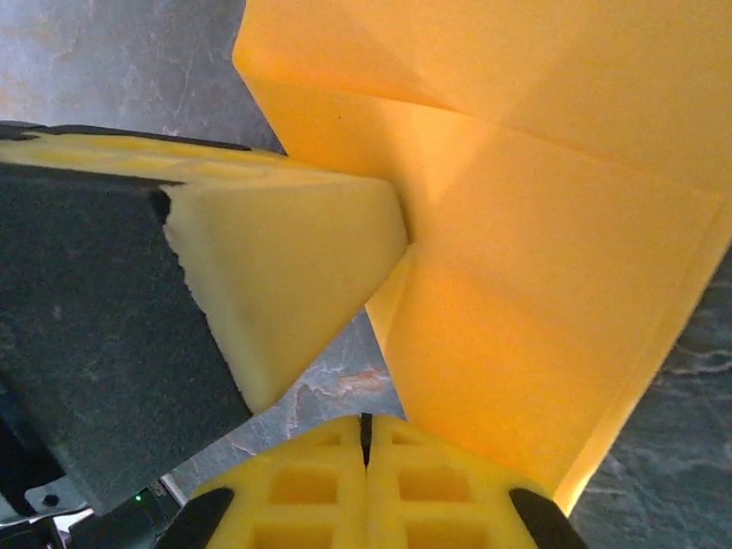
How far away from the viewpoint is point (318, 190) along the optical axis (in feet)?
0.217

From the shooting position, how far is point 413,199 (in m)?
0.078

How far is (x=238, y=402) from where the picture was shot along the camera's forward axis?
6.5 centimetres

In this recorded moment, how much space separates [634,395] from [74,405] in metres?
0.078

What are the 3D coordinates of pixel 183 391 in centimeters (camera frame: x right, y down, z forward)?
(-2.7, 1.7, 6.3)

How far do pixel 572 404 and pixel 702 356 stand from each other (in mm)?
19

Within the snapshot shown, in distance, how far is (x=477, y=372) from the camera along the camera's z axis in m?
0.078

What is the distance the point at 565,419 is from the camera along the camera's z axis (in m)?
0.069

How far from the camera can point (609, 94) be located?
53 mm

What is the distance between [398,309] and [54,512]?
0.236 ft

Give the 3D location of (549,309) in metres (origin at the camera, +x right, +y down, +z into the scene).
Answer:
(0.026, 0.006, 0.065)

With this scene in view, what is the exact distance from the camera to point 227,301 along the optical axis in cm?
5.9

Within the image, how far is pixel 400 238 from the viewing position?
7.9 cm

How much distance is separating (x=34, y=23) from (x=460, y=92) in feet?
0.889
